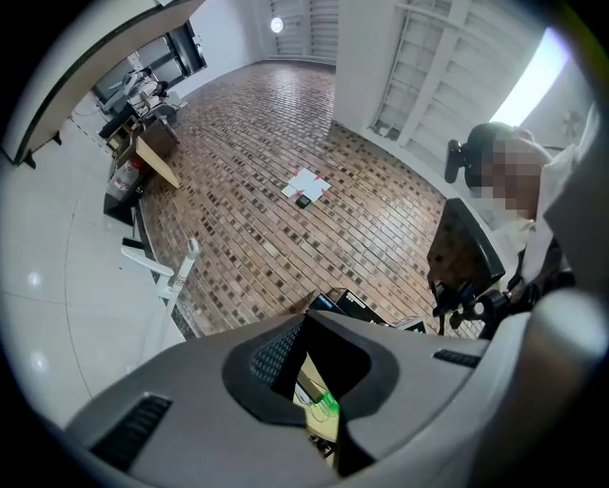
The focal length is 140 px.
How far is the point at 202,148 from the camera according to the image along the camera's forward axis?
133.3 cm

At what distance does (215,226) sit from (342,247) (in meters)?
0.964

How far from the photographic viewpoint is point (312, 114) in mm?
1393

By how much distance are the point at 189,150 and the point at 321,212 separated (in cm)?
187.9

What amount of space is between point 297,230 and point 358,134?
1.232 m

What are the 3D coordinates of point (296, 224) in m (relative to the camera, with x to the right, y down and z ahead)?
(-0.063, -0.113, 0.991)

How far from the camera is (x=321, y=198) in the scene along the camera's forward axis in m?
1.042

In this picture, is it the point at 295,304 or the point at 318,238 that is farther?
the point at 318,238

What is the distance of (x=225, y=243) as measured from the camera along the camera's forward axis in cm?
97.3

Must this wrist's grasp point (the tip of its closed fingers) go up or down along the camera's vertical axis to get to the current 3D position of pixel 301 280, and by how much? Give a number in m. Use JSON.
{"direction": "down", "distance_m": 0.199}

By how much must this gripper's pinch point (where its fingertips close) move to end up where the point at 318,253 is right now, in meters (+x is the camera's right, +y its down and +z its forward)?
(0.076, 0.028, 0.819)

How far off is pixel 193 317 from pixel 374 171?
1.859 metres

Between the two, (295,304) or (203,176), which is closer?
(295,304)

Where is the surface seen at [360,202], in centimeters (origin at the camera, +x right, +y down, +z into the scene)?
(41.1, -28.6, 102.0)

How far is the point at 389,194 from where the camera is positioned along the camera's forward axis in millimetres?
1031

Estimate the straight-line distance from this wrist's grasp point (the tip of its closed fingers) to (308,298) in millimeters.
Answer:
802

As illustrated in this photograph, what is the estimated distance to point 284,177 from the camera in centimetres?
111.3

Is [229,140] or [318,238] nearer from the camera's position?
[318,238]

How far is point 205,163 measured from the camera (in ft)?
4.073

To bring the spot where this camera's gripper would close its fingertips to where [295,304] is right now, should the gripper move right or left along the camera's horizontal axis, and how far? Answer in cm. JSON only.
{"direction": "left", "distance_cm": 7.0}

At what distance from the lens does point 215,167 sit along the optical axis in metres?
1.207

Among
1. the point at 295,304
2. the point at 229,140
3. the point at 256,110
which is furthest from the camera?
the point at 256,110

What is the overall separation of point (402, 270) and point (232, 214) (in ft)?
4.281

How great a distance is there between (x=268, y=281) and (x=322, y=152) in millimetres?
1166

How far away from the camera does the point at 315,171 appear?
1.121 meters

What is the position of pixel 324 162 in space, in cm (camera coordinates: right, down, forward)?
(16.9, -67.5, 114.5)

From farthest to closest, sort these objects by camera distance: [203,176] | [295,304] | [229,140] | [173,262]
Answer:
[229,140] → [203,176] → [173,262] → [295,304]
